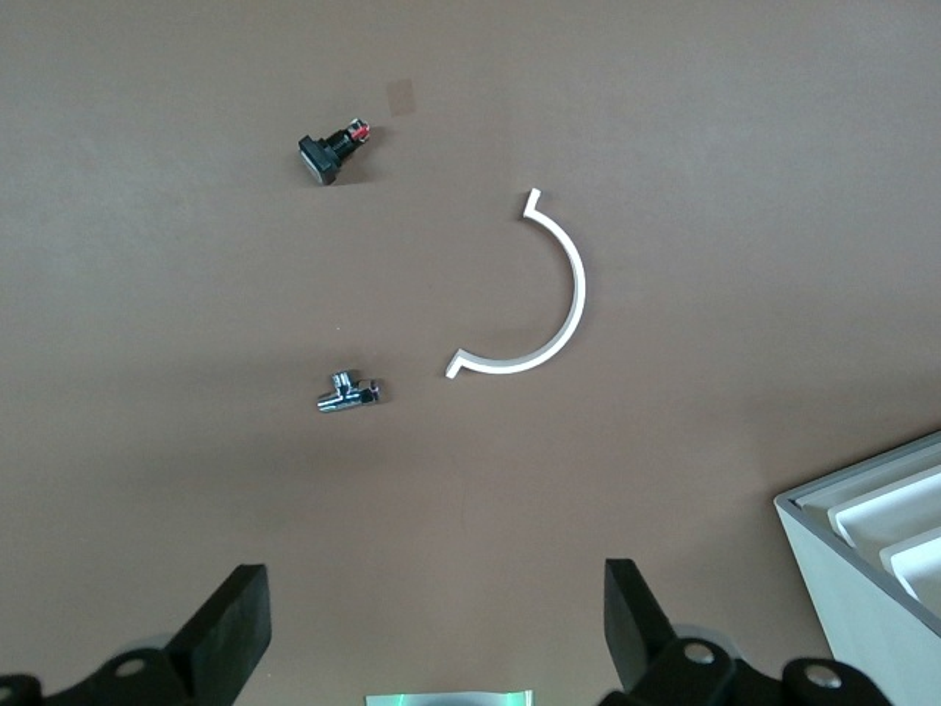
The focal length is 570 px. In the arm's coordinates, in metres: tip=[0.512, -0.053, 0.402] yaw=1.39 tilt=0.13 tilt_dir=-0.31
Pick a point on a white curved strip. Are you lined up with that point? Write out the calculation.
White curved strip: pixel (462, 359)
Spot straight below the gripper: (471, 333)
Error right in the picture ≈ -0.009 m
Error up in the picture ≈ -0.022 m
Picture right, in the arm's axes = (cos(yaw), sin(yaw)) = (cos(1.39), sin(1.39)) = (0.180, 0.984)
Picture up, in the arm's axes = (-sin(yaw), cos(yaw)) = (-0.984, 0.180)
Move = error right × picture right + error up × picture up = -0.009 × (0.180, 0.984) + (-0.022) × (-0.984, 0.180) = (0.020, -0.013) m
New position = tip + move = (0.512, -0.053) + (0.020, -0.013) = (0.532, -0.066) m
Length of the move = √(0.020² + (-0.013)²) = 0.024 m
Lined up (within 0.02 m)? 0.024 ≥ 0.02, so no
